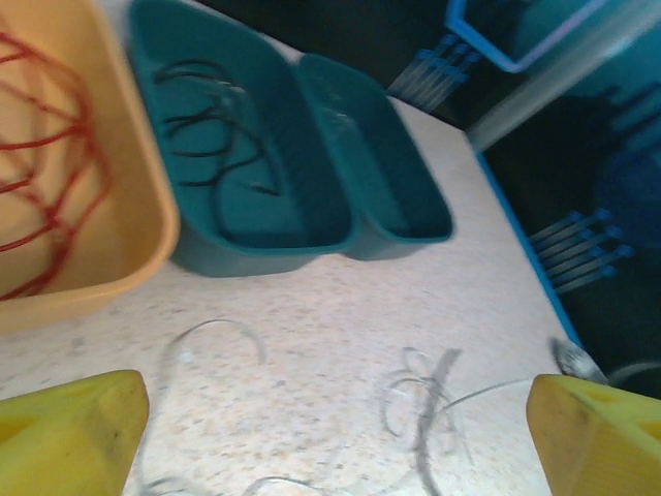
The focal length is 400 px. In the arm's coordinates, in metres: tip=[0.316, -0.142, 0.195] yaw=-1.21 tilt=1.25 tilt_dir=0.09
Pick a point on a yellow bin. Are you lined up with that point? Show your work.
Yellow bin: pixel (122, 243)
Spot straight below the gripper: (118, 488)
Offset right in the picture ≈ -0.045 m
Offset up in the picture ≈ 0.132 m
Picture right, in the arm's axes = (cos(yaw), sin(yaw)) = (cos(-1.21), sin(-1.21)) = (0.353, -0.936)
Picture up, in the arm's axes = (-sin(yaw), cos(yaw)) = (0.936, 0.353)
Move = offset right × picture right + offset up × picture up = -0.045 × (0.353, -0.936) + 0.132 × (0.936, 0.353) = (0.108, 0.089) m
New position = tip + move = (0.316, -0.142) + (0.108, 0.089) = (0.424, -0.053) m
Length of the move = √(0.108² + 0.089²) = 0.140 m
Lined up (within 0.02 m)? 0.140 ≥ 0.02, so no
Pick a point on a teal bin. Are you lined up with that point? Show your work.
Teal bin: pixel (264, 207)
Spot straight below the gripper: (118, 488)
Offset right in the picture ≈ 0.052 m
Offset up in the picture ≈ 0.229 m
Picture right, in the arm's axes = (cos(yaw), sin(yaw)) = (cos(-1.21), sin(-1.21)) = (0.353, -0.936)
Picture up, in the arm's axes = (-sin(yaw), cos(yaw)) = (0.936, 0.353)
Move = offset right × picture right + offset up × picture up = 0.052 × (0.353, -0.936) + 0.229 × (0.936, 0.353) = (0.233, 0.032) m
New position = tip + move = (0.316, -0.142) + (0.233, 0.032) = (0.549, -0.110) m
Length of the move = √(0.233² + 0.032²) = 0.235 m
Lined up (within 0.02 m)? 0.235 ≥ 0.02, so no
